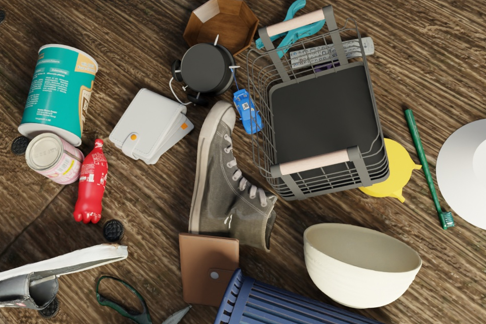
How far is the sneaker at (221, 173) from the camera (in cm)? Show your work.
Edge pixels: (230, 103), (215, 236)
True span parallel to the image plane ≈ 20.0 cm
Apparent span = sqrt((230 - 215)^2 + (236 - 103)^2) = 134 px
Focal length ≈ 460 px
Distance from the camera = focal length * true span / apparent span = 460 * 20.0 / 134 = 68.7 cm
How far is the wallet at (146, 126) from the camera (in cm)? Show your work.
Edge pixels: (172, 100), (133, 159)
True span parallel to the image plane ≈ 11.8 cm
Apparent span = sqrt((172 - 133)^2 + (159 - 100)^2) = 71 px
Distance from the camera = focal length * true span / apparent span = 460 * 11.8 / 71 = 76.5 cm
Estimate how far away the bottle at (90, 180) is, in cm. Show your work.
Edge pixels: (98, 138), (86, 223)
True span parallel to the image plane ≈ 14.1 cm
Apparent span = sqrt((98 - 86)^2 + (223 - 138)^2) = 86 px
Distance from the camera = focal length * true span / apparent span = 460 * 14.1 / 86 = 75.4 cm
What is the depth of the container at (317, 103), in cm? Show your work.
Edge pixels: (300, 15), (325, 194)
True span parallel to the image plane ≈ 25.5 cm
Apparent span = sqrt((325 - 300)^2 + (194 - 15)^2) = 181 px
Distance from the camera = focal length * true span / apparent span = 460 * 25.5 / 181 = 64.8 cm
